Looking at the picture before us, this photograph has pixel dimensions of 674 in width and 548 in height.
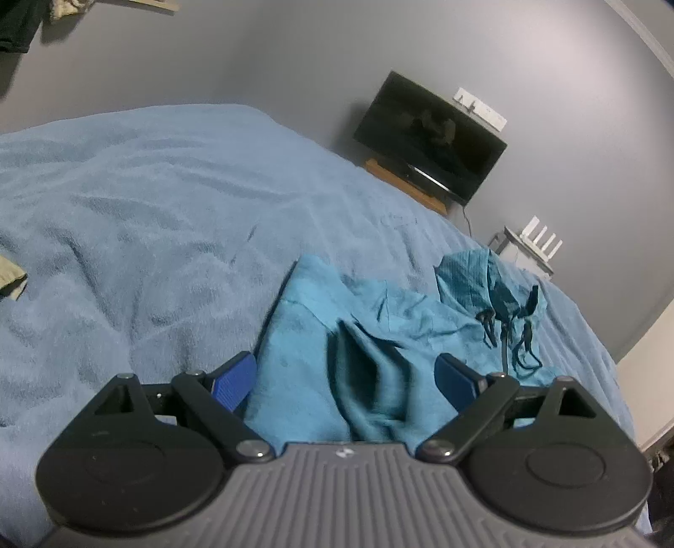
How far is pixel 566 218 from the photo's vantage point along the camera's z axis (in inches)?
75.91

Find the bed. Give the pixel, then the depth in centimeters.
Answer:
(169, 203), 38.3 centimeters

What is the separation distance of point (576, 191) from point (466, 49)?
1319 millimetres

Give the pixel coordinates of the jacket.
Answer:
(378, 337)

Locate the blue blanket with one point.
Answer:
[126,203]

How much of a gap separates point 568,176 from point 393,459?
255.5cm

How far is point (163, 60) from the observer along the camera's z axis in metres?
1.296

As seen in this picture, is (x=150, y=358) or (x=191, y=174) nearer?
(x=150, y=358)

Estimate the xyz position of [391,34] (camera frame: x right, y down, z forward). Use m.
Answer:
(0.354, -1.735, 1.686)

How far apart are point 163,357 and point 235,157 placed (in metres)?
0.496

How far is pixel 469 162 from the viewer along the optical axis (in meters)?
1.870

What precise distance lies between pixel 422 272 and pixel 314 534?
644 millimetres

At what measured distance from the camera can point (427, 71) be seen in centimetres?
176.3

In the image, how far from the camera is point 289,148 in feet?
2.711

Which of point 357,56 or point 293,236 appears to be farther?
point 357,56

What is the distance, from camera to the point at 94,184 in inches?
12.76

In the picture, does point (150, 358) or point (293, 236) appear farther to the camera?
point (293, 236)

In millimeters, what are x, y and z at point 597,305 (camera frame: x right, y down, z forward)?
(2288, 218, 2097)

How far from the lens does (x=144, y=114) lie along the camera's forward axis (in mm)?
555

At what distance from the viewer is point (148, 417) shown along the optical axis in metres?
0.063
